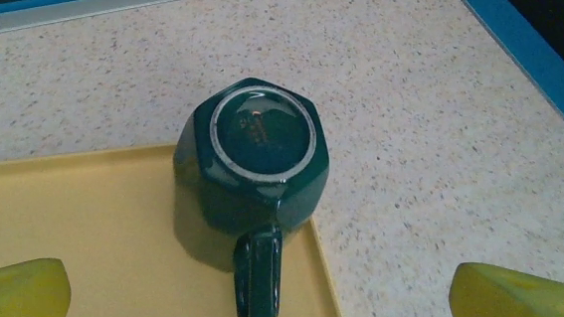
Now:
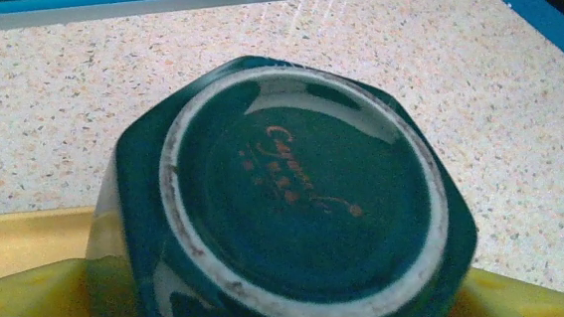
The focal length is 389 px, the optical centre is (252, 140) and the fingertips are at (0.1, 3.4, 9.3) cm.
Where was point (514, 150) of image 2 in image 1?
[417, 103]
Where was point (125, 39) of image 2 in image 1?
[137, 27]
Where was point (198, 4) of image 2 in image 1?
out of view
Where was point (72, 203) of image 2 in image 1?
[115, 145]
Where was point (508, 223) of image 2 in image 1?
[401, 153]
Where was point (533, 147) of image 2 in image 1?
[432, 100]
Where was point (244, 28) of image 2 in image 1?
[225, 13]
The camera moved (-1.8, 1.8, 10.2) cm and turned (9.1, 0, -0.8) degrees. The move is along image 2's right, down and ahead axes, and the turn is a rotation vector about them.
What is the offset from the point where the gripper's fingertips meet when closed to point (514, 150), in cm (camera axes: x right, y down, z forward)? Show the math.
Same point in image 1: (417, 103)
Lens distortion: small
Corrected for the turn = (417, 103) rotated by (-9.1, 0, 0.8) degrees = (417, 167)
Disparity in x = 417 − 514 = -97 px
Pixels from centre = 417 − 252 = 165 px
Depth = (focal length × move right − pixels from centre × move ahead) / disparity = (389 × (-1.8) − 165 × 10.2) / (-97) = (-700.2 − 1683) / (-97) = -2383.2 / (-97) = 24.6 cm
Right of the camera ≈ 16.9 cm
Down from the camera ≈ 0.6 cm
Offset = (right, down, depth) − fingertips = (16.9, 0.6, 24.6) − (0.1, 3.4, 9.3) = (16.8, -2.8, 15.3) cm
Between the fingers? no
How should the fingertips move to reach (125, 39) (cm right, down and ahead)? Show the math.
Same point in image 1: (137, 27)
Lens distortion: small
Corrected for the turn = (137, 27) rotated by (-9.1, 0, 0.8) degrees = (142, 90)
Disparity in y = 90 − 39 = 51 px
Pixels from centre = 90 − 140 = -50 px
Depth = (focal length × move down − pixels from centre × move ahead) / disparity = (389 × 1.8 − (-50) × 10.2) / 51 = (700.2 − (-510)) / 51 = 1210.2 / 51 = 23.7 cm
Right of the camera = (x − centre x) × depth / focal length = (125 − 252) × 23.7 / 389 = -7.7 cm
Down from the camera = (y − centre y) × depth / focal length = (39 − 140) × 23.7 / 389 = -6.2 cm
Offset = (right, down, depth) − fingertips = (-7.7, -6.2, 23.7) − (0.1, 3.4, 9.3) = (-7.8, -9.6, 14.4) cm
Between the fingers? no
